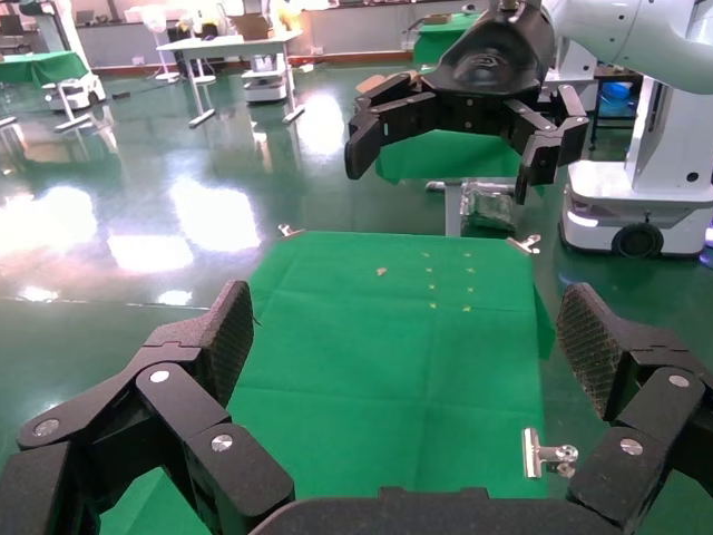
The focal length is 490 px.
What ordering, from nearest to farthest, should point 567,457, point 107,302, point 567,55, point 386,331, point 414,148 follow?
point 567,457, point 386,331, point 414,148, point 107,302, point 567,55

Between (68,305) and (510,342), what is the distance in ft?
6.629

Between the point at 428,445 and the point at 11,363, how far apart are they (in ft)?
6.054

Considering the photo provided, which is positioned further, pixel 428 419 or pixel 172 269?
pixel 172 269

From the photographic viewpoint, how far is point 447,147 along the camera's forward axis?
4.946 ft

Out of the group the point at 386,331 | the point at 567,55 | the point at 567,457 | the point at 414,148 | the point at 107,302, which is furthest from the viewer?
the point at 567,55

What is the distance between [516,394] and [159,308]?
5.784 feet

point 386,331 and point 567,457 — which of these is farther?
point 386,331

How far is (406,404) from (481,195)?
1850 mm

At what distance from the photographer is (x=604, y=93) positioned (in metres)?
3.271

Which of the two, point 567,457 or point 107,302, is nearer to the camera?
point 567,457

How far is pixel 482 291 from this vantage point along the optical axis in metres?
0.913

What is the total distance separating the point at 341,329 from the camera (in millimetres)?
849

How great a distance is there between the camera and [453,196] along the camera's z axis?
1.743 metres

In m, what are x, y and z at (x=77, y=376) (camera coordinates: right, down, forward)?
(-1.003, 0.393, 1.785)

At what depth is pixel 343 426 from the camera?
0.675 meters

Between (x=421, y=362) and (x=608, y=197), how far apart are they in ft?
4.616

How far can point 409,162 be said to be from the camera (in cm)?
156.3

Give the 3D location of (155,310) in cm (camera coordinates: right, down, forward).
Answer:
(-84.7, 18.2, 209.1)

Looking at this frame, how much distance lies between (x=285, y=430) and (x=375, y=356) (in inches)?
7.49

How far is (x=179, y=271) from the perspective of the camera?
92.12 inches

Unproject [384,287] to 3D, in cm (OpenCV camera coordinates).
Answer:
(5.7, 3.8, 94.9)

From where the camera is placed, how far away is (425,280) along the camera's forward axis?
37.62 inches
